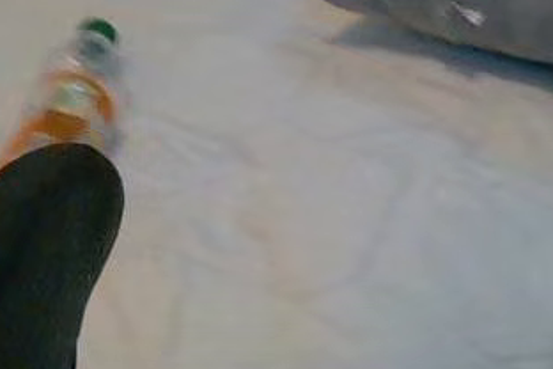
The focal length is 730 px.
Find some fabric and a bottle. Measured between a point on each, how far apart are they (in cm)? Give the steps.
Fabric: at (339, 352), depth ≈ 34.8 cm
Bottle: at (71, 107), depth ≈ 42.5 cm
Gap in the image plane ≈ 19.1 cm
Depth gap = 42.5 - 34.8 = 7.7 cm
Straight-line distance = √(gap in the image plane² + depth gap²) = √(19.1² + 7.7²) = 20.6 cm
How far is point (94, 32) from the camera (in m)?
0.503
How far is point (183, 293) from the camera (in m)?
0.372
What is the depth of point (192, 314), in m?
0.363
